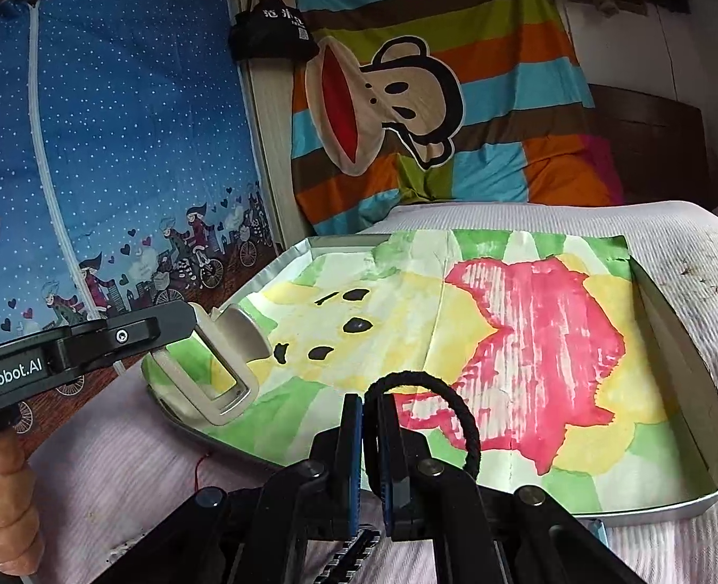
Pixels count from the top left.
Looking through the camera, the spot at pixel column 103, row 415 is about 0.184 m away.
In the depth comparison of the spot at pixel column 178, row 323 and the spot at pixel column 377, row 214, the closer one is the spot at pixel column 178, row 323.
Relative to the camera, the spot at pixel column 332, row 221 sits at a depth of 1.333 m.
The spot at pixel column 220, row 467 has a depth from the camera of 0.159 m.
